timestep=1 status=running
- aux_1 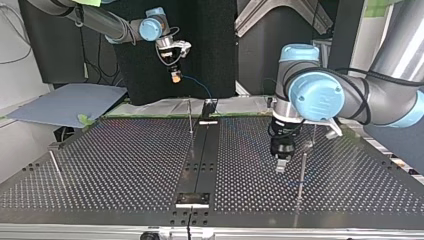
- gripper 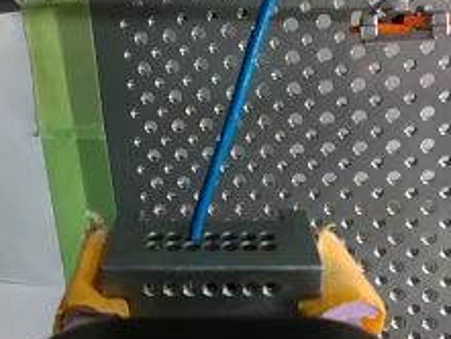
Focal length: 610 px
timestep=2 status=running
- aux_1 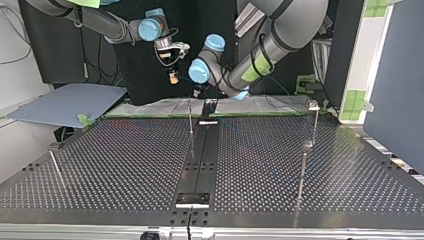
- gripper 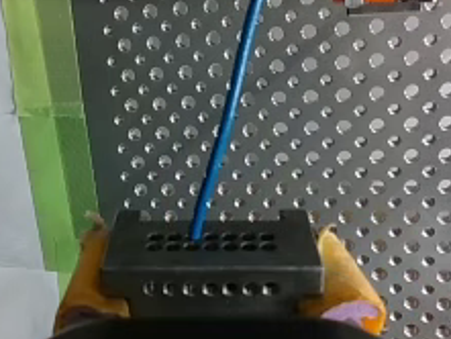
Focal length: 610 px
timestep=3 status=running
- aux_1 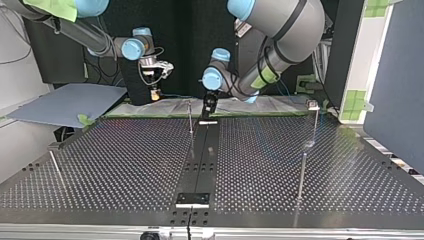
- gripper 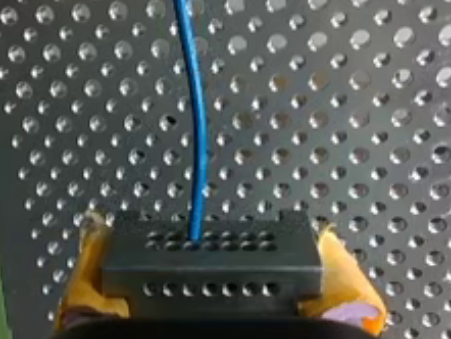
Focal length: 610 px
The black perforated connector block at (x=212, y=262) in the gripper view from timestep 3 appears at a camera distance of 0.116m.
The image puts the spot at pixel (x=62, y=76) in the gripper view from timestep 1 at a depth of 0.428m.
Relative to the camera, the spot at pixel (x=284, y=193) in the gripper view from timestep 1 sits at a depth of 0.415m.
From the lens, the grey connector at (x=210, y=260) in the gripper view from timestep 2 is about 0.116m away.
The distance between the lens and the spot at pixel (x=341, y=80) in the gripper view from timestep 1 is 0.389m.
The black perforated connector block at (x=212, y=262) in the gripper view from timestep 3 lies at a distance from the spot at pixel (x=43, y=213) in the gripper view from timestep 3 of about 0.270m.
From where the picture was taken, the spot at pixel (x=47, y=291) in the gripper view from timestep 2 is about 0.468m away.
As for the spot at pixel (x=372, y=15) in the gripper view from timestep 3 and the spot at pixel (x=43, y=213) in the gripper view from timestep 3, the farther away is the spot at pixel (x=43, y=213) in the gripper view from timestep 3.
